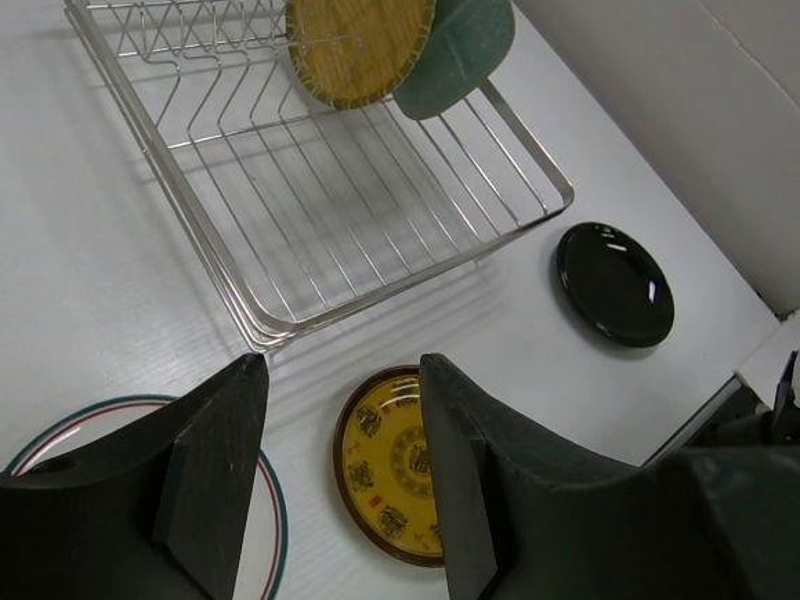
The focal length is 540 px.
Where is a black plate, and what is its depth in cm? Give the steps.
Pixel: (614, 282)
Edges: (565, 234), (666, 335)
Apparent size = √((666 − 565)² + (335 − 234)²) = 143 px
Physical size ≈ 14.7 cm
Depth = focal length × physical size / apparent size = 540 × 14.7 / 143 = 55.5 cm
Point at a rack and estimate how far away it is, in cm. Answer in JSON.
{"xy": [317, 210], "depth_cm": 49.8}
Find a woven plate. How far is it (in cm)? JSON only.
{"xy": [377, 7], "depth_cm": 48.1}
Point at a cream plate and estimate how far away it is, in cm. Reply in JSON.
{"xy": [264, 549], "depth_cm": 35.4}
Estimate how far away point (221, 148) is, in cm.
49.3
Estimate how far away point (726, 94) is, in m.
0.669
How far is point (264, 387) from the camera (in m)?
0.147
